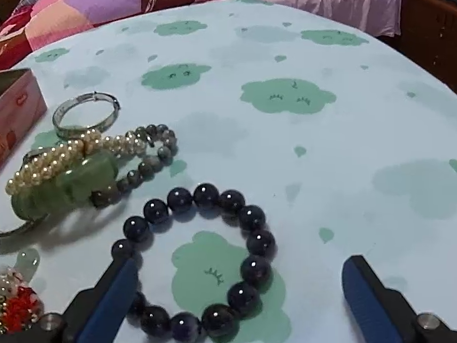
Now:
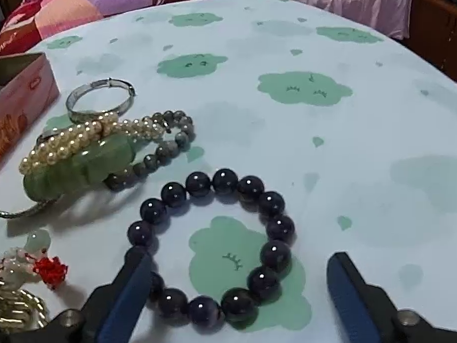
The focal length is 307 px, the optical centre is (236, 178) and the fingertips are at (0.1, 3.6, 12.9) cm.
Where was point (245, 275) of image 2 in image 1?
[225, 290]
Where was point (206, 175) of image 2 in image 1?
[187, 191]
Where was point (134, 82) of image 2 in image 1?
[119, 95]
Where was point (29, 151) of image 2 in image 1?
[15, 171]
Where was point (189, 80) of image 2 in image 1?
[173, 91]
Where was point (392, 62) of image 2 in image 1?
[377, 64]
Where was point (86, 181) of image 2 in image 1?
[71, 200]
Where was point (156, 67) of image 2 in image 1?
[141, 79]
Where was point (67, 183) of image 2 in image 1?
[52, 203]
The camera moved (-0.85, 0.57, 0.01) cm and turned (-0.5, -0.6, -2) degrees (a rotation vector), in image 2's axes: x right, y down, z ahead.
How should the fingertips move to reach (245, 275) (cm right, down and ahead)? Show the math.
Match in image 1: (225, 290)
Lens distortion: too large to triangulate
Depth ≈ 12.7 cm
Right of the camera ≈ 0.4 cm
Down from the camera ≈ 4.2 cm
Offset = (right, down, depth) - fingertips = (0.4, 4.2, 12.7) - (0.1, 3.6, 12.9) = (0.3, 0.6, -0.2) cm
Between the fingers? yes
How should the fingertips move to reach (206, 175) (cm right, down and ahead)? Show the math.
Match in image 1: (187, 191)
Lens distortion: small
Corrected for the turn = (187, 191) rotated by (0.5, 0.6, 2) degrees = (190, 187)
Disparity in x = 190 - 206 = -16 px
Pixels from centre = 190 - 236 = -46 px
Depth = (focal length · move right - pixels from centre · move ahead) / disparity = (307 · (-0.85) - (-46) · 0.01) / (-16) = (-260.95 - (-0.46)) / (-16) = -260.49 / (-16) = 16.3 cm
Right of the camera = (x - centre x) · depth / focal length = (206 - 236) · 16.3 / 307 = -1.6 cm
Down from the camera = (y - centre y) · depth / focal length = (175 - 178) · 16.3 / 307 = -0.2 cm
Offset = (right, down, depth) - fingertips = (-1.6, -0.2, 16.3) - (0.1, 3.6, 12.9) = (-1.7, -3.8, 3.4) cm
Between the fingers? no
